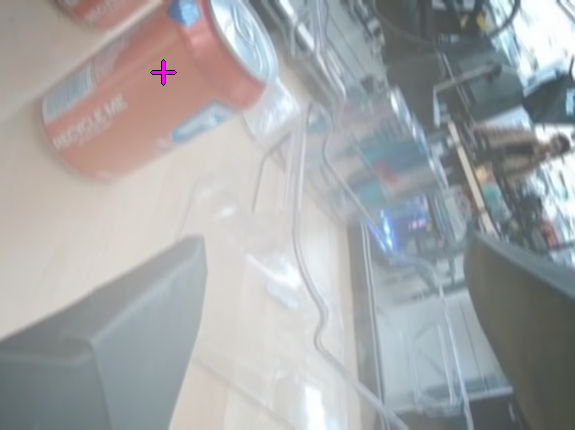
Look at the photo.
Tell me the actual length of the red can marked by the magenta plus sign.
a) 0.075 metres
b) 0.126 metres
b
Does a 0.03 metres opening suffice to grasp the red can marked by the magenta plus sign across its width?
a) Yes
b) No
b
